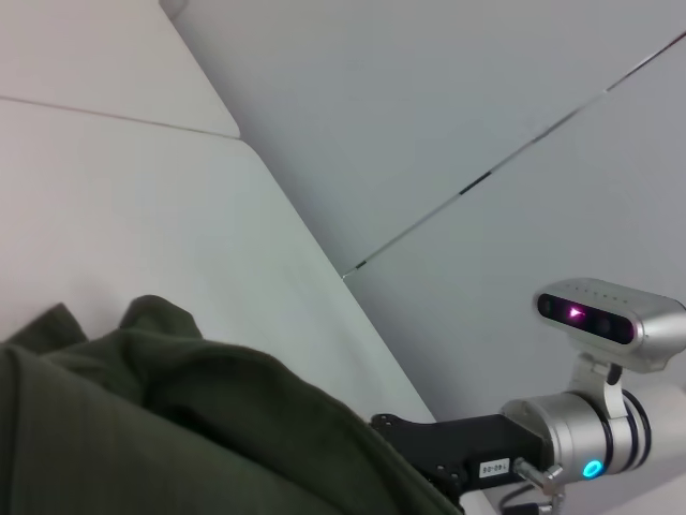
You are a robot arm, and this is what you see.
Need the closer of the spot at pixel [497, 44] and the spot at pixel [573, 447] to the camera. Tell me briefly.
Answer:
The spot at pixel [573, 447] is in front.
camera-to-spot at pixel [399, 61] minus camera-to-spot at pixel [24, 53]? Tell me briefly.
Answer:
Roughly 9.5 inches.
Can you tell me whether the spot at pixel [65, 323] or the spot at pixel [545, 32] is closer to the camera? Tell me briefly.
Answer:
Going with the spot at pixel [65, 323].
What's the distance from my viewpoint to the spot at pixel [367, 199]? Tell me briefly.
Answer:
Approximately 30.0 inches.
